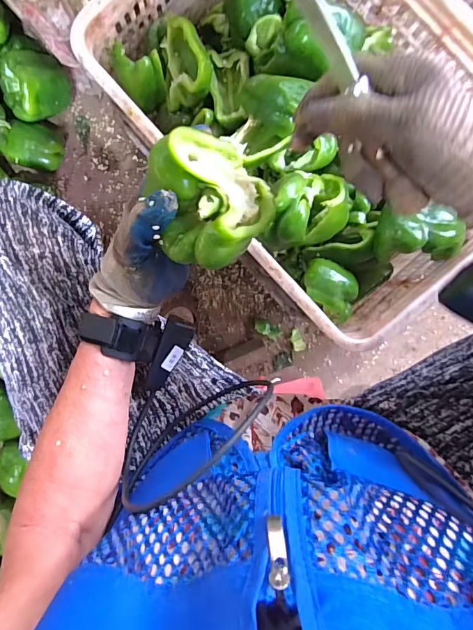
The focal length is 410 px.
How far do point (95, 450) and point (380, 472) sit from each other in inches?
8.59

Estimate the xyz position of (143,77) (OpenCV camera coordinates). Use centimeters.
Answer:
(-12.6, -31.2, 50.6)

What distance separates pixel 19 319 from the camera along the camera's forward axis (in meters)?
0.362

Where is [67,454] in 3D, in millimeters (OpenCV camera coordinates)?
(-140, 112, 324)

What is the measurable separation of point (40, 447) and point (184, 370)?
17.6cm

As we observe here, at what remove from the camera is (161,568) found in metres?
0.236

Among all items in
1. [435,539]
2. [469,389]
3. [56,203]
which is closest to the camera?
[435,539]

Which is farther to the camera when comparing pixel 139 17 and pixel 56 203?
pixel 139 17

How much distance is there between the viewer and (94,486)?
334mm

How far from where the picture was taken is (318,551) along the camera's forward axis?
211mm

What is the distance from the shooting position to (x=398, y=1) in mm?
505

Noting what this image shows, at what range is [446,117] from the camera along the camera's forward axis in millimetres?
232

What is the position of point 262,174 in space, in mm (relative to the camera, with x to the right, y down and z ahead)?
(31, -199, 573)

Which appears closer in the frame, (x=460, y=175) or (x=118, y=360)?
(x=460, y=175)

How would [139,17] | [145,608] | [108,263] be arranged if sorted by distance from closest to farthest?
[145,608], [108,263], [139,17]

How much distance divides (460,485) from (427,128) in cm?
27.4

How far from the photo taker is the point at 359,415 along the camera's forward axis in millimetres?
348

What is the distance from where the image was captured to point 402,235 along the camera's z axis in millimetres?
495

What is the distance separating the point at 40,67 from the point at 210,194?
1.805 feet

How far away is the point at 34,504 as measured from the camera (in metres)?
0.313

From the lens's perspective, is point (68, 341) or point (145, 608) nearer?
point (145, 608)

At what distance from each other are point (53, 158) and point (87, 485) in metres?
0.586

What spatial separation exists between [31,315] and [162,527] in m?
0.225
